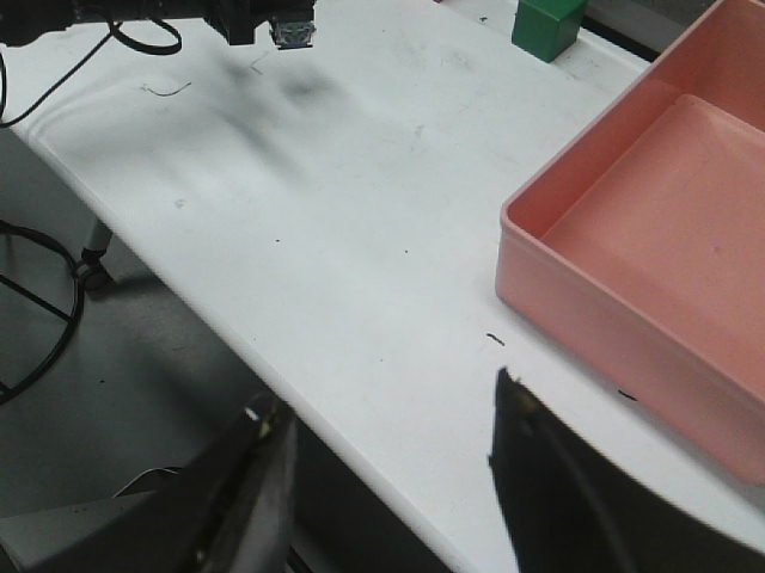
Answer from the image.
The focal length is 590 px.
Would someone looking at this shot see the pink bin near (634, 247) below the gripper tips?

No.

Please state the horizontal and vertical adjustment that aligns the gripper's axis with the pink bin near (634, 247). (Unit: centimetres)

Shift 19.8 cm to the right and 7.6 cm down.

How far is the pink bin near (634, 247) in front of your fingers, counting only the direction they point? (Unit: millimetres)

Around 354 mm to go.

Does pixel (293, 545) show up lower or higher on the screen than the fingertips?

In the photo, pixel (293, 545) appears lower than the fingertips.

